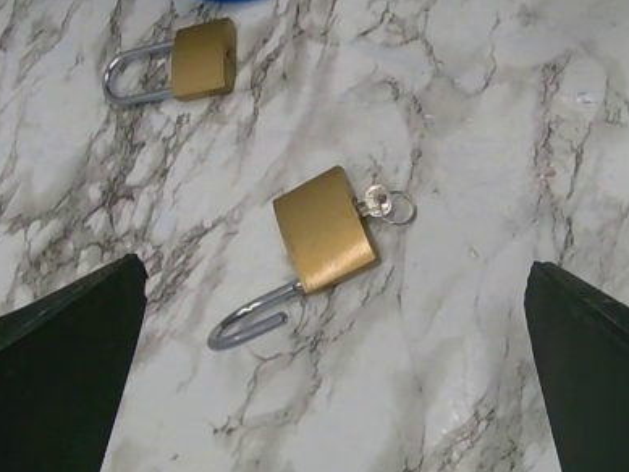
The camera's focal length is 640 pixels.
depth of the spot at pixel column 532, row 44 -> Roughly 37.6 cm.
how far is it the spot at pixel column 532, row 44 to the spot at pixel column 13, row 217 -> That's roughly 41.4 cm.
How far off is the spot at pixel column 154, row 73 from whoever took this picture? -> Looks like 49.6 cm.
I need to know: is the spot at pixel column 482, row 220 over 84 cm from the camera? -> nope
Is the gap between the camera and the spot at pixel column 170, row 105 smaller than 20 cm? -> nope
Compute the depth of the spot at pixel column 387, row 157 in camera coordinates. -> 39.9 cm.
